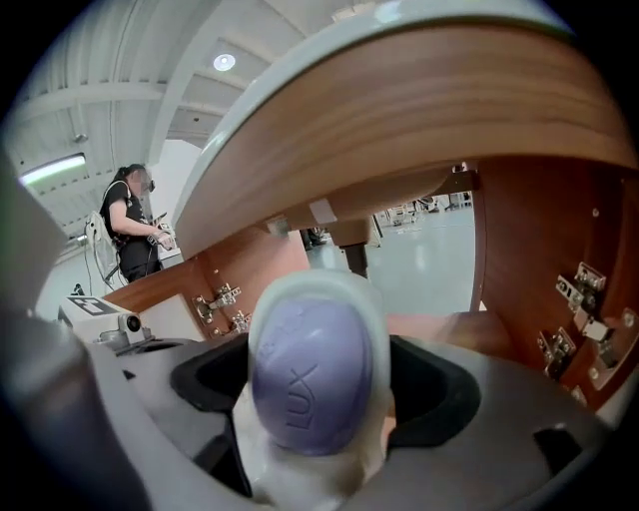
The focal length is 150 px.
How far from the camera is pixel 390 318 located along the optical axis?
0.317 m

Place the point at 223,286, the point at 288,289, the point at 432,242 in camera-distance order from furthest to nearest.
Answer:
the point at 432,242 > the point at 223,286 > the point at 288,289

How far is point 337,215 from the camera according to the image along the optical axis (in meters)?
0.177

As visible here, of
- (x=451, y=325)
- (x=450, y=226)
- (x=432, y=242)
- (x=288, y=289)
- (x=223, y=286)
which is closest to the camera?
(x=288, y=289)

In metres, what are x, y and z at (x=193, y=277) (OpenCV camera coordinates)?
(-0.246, 0.030, 0.242)

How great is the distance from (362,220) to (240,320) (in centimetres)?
35.0

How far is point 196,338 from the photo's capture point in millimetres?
230

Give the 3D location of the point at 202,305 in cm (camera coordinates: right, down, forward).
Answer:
(-23.4, 8.6, 25.0)

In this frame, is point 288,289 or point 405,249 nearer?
point 288,289

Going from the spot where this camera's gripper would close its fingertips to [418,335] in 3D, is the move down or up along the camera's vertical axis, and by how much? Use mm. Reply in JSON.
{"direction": "down", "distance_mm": 85}

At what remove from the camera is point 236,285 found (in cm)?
34.1

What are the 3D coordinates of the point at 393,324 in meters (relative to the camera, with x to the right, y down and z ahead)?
(0.158, 0.134, 0.293)

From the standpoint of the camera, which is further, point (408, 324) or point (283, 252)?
point (283, 252)

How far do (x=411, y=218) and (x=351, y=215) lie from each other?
2881mm

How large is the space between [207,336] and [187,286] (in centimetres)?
10.8

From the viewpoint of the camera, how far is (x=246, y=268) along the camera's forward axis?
0.369m

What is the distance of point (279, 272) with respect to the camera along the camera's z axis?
0.461 metres

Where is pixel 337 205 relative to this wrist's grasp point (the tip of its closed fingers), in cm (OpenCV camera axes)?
(2.7, -11.7, 5.5)

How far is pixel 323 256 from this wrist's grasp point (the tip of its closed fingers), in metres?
1.543

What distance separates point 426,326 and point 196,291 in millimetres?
460

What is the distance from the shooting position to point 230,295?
1.018ft

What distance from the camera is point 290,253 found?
1.676 feet

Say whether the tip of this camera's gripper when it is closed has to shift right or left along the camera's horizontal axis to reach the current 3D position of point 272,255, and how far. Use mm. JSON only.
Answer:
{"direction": "left", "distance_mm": 139}

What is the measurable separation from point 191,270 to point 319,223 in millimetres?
261

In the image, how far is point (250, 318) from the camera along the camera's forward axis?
35.1 cm

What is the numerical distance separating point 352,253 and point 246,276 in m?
0.277

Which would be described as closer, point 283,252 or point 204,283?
point 204,283
